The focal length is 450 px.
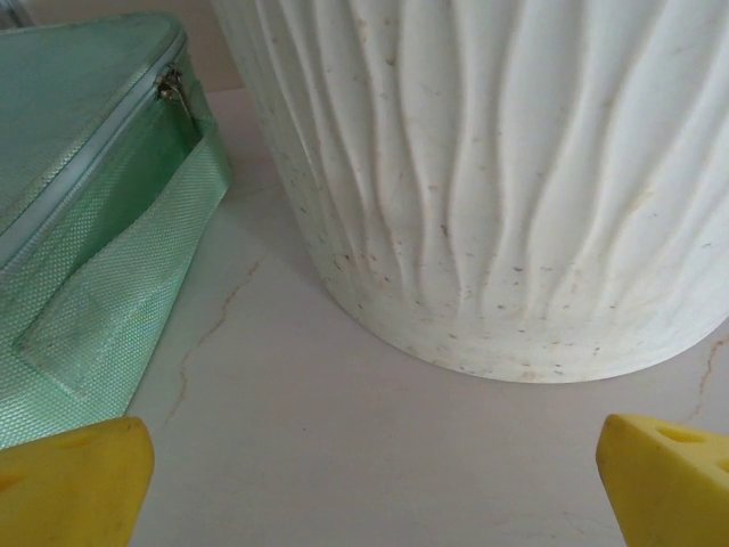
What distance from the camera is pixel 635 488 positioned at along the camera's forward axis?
8.1cm

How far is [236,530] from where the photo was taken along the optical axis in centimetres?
15.0

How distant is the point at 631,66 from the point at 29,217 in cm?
16.3

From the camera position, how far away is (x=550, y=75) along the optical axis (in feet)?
0.27

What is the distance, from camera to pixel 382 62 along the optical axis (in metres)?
0.10

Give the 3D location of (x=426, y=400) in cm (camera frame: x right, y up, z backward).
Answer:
(2.4, -5.0, -17.4)

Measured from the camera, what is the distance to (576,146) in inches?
3.59

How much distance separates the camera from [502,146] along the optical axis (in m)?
0.10

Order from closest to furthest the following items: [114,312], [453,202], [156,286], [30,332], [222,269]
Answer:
[453,202]
[30,332]
[114,312]
[156,286]
[222,269]

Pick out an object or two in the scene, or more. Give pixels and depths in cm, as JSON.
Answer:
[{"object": "bin wall", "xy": [490, 171], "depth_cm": 10.3}]

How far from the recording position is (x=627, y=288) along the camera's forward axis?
0.13m

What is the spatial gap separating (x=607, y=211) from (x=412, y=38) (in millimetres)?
59

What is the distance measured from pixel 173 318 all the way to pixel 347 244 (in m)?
0.11

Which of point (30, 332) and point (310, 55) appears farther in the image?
point (30, 332)

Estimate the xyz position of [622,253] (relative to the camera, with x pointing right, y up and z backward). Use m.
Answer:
(0.066, 0.005, -0.115)

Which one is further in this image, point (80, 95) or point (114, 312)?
point (80, 95)

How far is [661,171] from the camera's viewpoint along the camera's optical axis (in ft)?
0.31

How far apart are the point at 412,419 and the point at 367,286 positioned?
5.3 cm
